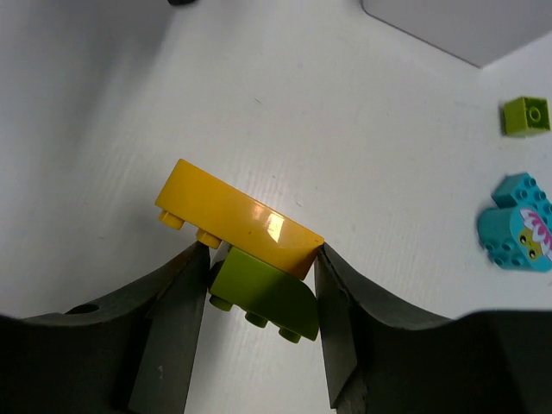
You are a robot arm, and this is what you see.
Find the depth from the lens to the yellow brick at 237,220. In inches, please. 5.0 in
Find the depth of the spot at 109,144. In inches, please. 8.6 in
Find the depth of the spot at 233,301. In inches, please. 5.0 in
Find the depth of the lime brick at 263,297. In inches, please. 5.1 in
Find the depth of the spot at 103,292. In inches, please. 8.2 in
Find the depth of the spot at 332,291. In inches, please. 3.8 in
